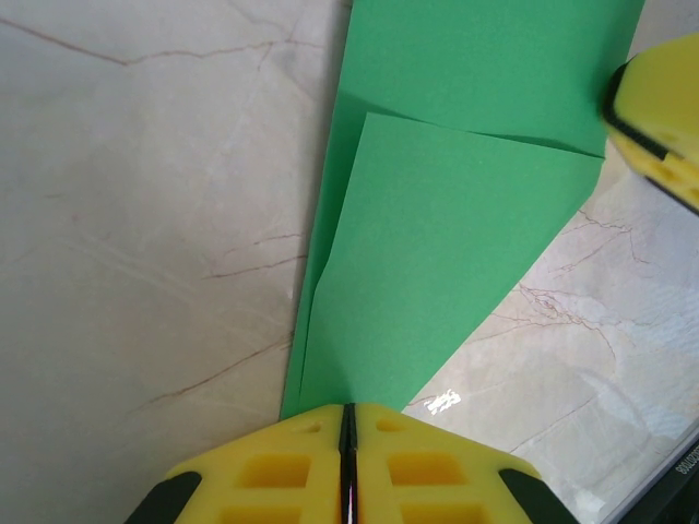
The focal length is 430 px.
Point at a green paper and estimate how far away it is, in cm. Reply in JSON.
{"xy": [452, 212], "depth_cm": 9.2}
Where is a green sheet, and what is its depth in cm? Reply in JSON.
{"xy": [516, 70], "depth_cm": 9.2}
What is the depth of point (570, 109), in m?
0.107
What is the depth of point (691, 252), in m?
0.194
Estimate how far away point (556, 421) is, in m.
0.157
